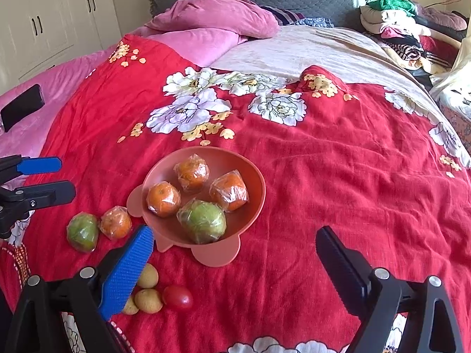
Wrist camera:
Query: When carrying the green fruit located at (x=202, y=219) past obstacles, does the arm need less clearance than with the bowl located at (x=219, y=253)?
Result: yes
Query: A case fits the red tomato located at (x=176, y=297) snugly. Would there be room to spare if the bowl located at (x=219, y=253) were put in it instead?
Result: no
